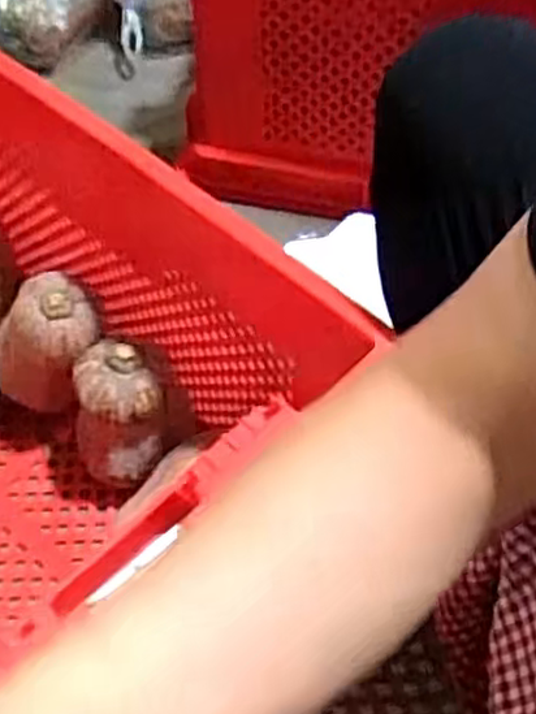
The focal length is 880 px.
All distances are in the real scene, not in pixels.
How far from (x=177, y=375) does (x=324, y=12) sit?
1.250ft

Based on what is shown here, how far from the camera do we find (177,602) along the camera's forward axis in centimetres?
28.4

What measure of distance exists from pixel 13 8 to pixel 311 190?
495 mm

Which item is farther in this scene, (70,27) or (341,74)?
(70,27)

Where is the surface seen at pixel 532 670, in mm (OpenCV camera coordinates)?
(145, 172, 477)

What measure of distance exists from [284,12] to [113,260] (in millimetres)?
309

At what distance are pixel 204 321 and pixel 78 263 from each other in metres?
0.19

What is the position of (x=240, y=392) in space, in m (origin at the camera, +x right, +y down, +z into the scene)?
(-0.024, 0.030, 0.752)

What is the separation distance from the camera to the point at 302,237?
1.02m

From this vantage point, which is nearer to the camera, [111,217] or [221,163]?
[111,217]

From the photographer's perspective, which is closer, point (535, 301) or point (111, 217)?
point (535, 301)

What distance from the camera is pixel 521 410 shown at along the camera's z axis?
12.05 inches

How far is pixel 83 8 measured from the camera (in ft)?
4.02

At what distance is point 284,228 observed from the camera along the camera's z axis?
103.3 centimetres

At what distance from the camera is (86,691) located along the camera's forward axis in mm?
259

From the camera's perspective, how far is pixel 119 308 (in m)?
0.84

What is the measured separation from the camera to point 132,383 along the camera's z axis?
0.74m

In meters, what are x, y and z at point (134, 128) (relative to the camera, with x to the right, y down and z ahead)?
(-0.172, -0.295, 1.139)

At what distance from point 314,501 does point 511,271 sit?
104 mm

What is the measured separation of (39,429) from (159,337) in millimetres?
175

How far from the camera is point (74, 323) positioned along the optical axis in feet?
2.51

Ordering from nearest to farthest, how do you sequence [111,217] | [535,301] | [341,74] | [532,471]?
[535,301] < [532,471] < [111,217] < [341,74]

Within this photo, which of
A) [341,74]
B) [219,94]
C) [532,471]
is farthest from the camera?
[219,94]
